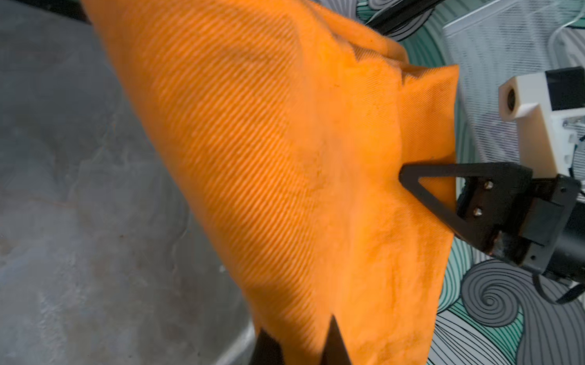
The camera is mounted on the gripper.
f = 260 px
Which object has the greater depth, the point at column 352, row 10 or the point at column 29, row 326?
It's the point at column 352, row 10.

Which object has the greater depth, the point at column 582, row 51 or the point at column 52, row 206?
It's the point at column 582, row 51.

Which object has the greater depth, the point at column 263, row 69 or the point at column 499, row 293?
It's the point at column 499, row 293.

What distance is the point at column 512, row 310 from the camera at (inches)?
Estimated at 19.1 inches.

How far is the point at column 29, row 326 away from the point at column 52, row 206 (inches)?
Roughly 2.8 inches.

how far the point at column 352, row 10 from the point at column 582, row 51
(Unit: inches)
About 13.7 inches, straight-line.

